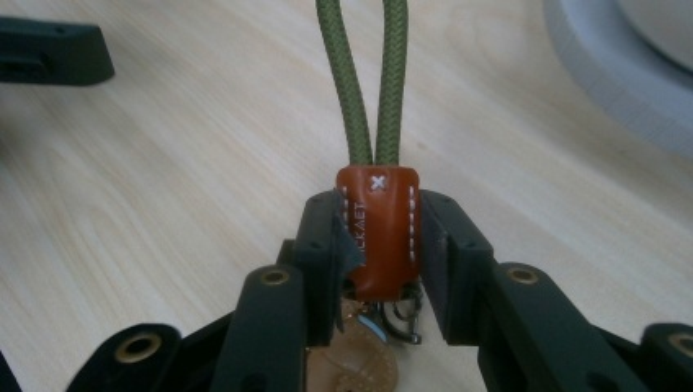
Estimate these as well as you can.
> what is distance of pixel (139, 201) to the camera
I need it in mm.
Pixel (139, 201) sits about 170 millimetres away.
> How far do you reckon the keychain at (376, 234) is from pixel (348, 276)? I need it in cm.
Around 1.3 centimetres.
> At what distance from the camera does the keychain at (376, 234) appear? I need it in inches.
It's roughly 3.4 inches from the lens.
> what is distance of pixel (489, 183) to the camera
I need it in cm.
About 14.6 centimetres from the camera.
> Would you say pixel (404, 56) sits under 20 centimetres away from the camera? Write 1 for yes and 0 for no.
1
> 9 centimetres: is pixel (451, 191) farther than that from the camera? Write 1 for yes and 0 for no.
1
